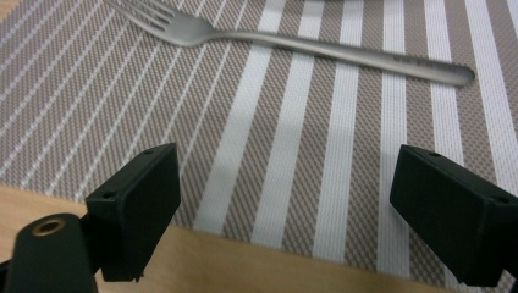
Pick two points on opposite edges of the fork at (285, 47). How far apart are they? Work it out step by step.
Real size ≈ 18.5 cm
Edges: (120, 12), (462, 86)
Apparent size = sqrt((462 - 120)^2 + (86 - 12)^2) = 350 px
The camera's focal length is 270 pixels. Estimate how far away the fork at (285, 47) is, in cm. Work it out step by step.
Depth = focal length * real size / apparent size = 270 * 18.5 / 350 = 14.3 cm
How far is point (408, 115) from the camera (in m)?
0.119
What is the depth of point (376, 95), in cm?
12.5
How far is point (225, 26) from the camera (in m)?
0.149
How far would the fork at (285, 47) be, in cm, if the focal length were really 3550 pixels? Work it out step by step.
Depth = focal length * real size / apparent size = 3550 * 18.5 / 350 = 187.6 cm
